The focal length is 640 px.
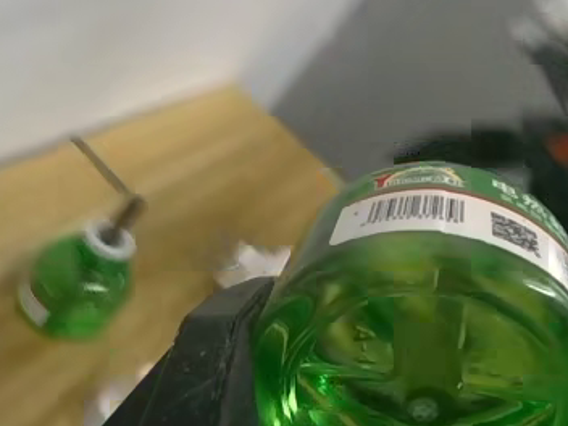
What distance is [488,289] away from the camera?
7.0 centimetres

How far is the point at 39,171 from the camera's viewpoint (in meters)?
0.378

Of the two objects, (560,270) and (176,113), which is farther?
(176,113)

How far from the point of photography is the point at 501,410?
7.7 cm

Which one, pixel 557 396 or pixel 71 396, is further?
pixel 71 396

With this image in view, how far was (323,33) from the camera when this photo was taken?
719 mm

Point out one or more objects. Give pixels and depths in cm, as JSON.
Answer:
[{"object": "green bottle", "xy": [431, 344], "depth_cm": 7.6}]

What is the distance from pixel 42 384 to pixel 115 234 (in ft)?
0.229

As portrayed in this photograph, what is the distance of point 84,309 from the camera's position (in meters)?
0.297

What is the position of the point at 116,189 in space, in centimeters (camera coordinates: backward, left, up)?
(-40.5, 10.0, 1.4)

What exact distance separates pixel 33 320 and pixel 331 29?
536mm

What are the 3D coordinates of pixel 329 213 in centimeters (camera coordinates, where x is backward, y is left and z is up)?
(-9.1, -0.7, 0.0)

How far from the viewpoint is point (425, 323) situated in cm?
7.5

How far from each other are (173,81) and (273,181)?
11.1 cm

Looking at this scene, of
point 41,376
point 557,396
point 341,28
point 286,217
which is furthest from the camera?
point 341,28

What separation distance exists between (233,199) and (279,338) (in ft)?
1.305

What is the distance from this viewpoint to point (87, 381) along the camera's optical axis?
295 millimetres

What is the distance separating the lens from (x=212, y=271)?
400 millimetres
